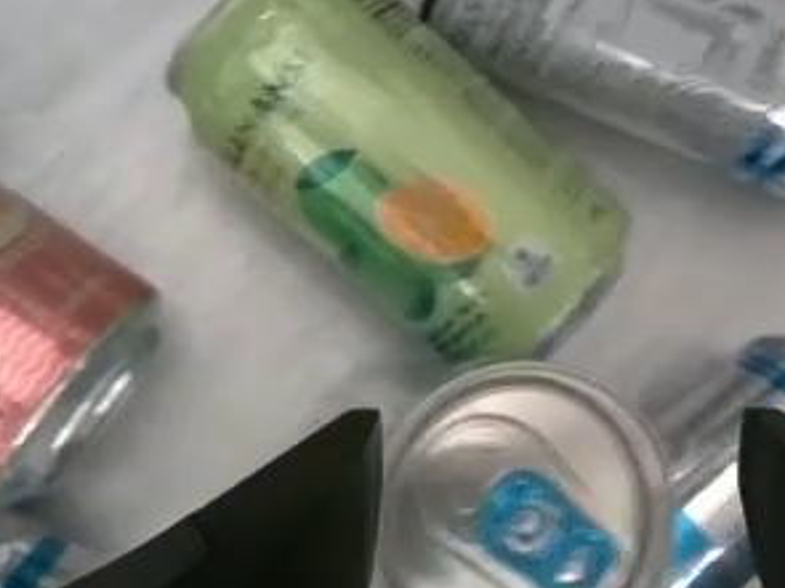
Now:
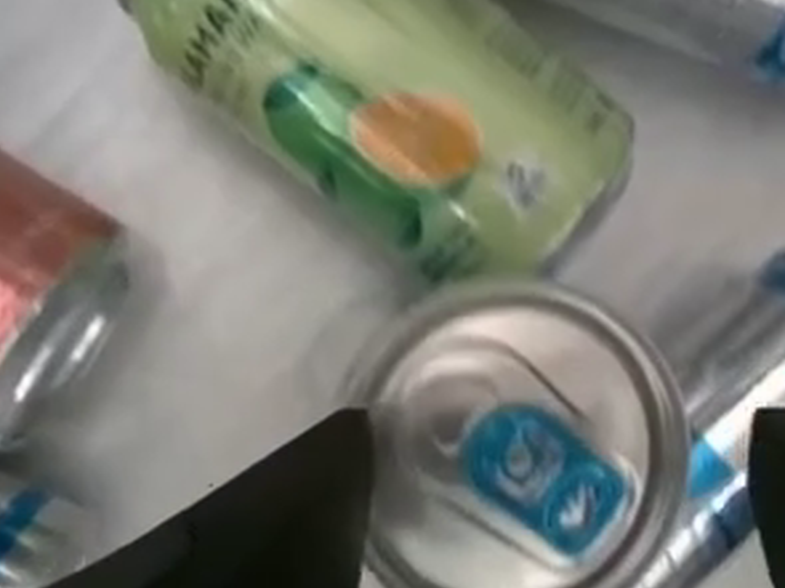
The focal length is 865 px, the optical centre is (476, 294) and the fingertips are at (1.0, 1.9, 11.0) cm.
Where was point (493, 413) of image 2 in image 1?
[503, 480]
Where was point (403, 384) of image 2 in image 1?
[425, 451]
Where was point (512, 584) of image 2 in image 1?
out of view
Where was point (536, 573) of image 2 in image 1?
out of view
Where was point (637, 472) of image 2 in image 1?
[628, 535]
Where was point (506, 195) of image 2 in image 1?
[513, 276]
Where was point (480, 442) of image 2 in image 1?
[492, 506]
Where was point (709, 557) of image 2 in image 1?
out of view
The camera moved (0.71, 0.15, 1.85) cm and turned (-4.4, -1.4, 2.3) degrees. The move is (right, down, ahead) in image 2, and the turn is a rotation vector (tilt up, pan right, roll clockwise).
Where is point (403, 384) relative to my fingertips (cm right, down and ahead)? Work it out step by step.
Match in image 1: (425, 451)
Lens distortion: small
Without the rotation = (425, 451) rotated by (4.4, 1.4, -2.3) degrees = (452, 385)
Disparity in x = 452 - 403 = 49 px
Pixels from centre = 452 - 476 = -24 px
Depth = (focal length · move right - pixels from centre · move ahead) / disparity = (865 · 0.71 - (-24) · 1.85) / 49 = (614.15 - (-44.4)) / 49 = 658.55 / 49 = 13.4 cm
Right of the camera = (x - centre x) · depth / focal length = (403 - 476) · 13.4 / 865 = -1.1 cm
Down from the camera = (y - centre y) · depth / focal length = (384 - 294) · 13.4 / 865 = 1.4 cm
Offset = (right, down, depth) - fingertips = (-1.1, 1.4, 13.4) - (1.0, 1.9, 11.0) = (-2.1, -0.5, 2.4) cm
Is that point where the fingertips would close? no
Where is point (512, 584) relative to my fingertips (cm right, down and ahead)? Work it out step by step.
Match in image 1: out of view, so can't triangulate
Depth ≈ 12.5 cm
Right of the camera = (x - centre x) · depth / focal length = (512 - 476) · 12.5 / 865 = 0.5 cm
Down from the camera = (y - centre y) · depth / focal length = (584 - 294) · 12.5 / 865 = 4.2 cm
Offset = (right, down, depth) - fingertips = (0.5, 4.2, 12.5) - (1.0, 1.9, 11.0) = (-0.5, 2.3, 1.5) cm
Is that point where the fingertips would close? no
